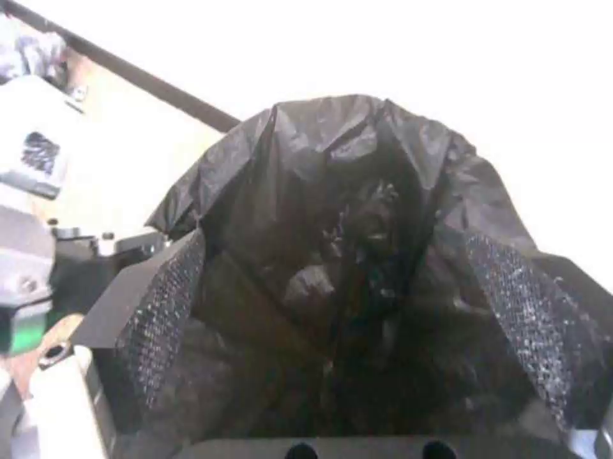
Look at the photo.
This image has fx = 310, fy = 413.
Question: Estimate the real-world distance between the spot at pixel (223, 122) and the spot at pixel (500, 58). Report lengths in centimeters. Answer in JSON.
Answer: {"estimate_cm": 60.4}

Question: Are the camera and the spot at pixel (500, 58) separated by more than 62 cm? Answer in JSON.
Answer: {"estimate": false}

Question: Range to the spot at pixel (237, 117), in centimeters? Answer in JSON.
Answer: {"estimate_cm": 74.0}

